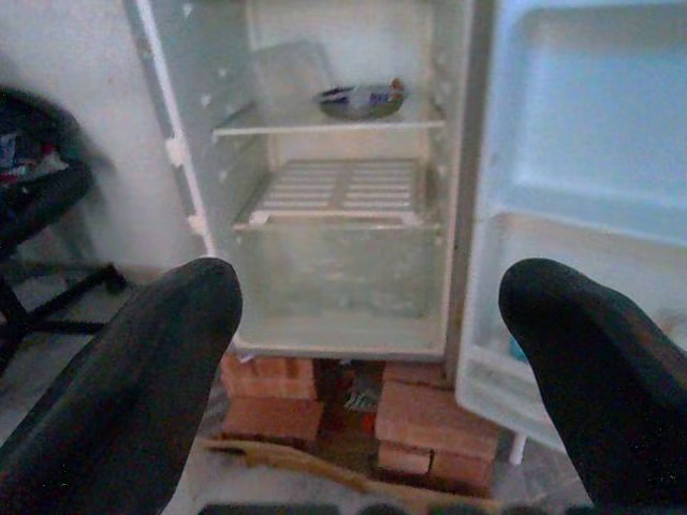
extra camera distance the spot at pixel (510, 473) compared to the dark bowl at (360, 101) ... 16 centimetres
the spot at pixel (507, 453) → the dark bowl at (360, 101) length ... 73 centimetres
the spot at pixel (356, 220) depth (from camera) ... 77 centimetres
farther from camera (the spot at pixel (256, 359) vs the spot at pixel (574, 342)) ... The spot at pixel (256, 359)
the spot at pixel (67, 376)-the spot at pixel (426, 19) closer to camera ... The spot at pixel (67, 376)
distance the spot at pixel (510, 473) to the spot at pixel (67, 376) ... 96 centimetres
